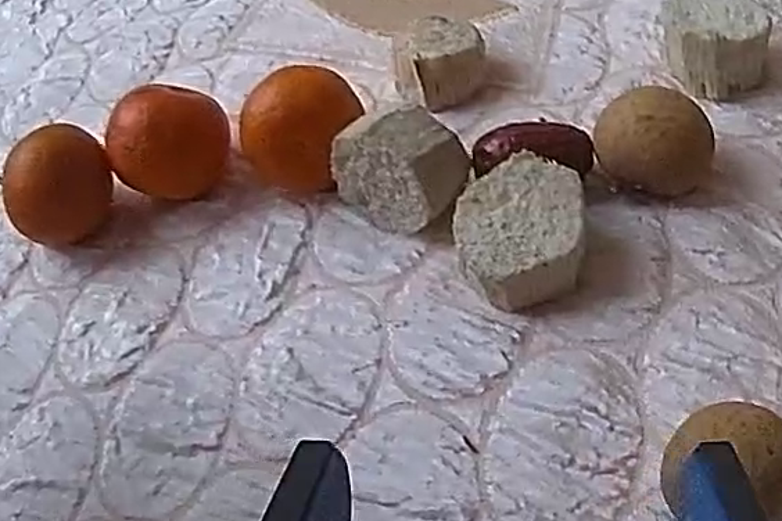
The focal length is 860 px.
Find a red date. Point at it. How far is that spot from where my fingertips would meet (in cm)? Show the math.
Where the fingertips would meet: at (505, 484), depth ≈ 12.9 cm
Red date: at (534, 146), depth ≈ 20.2 cm
Forward = object depth - fingertip depth = 20.2 - 12.9 = 7.3 cm
Right of the fingertips ≈ 0.7 cm
Down from the fingertips ≈ -6.1 cm
Straight-line distance = √(forward² + right² + down²) = √(7.3² + 0.7² + (-6.1)²) = 9.5 cm
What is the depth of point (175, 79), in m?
0.26
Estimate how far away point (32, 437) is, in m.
0.18
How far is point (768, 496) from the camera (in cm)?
14.1
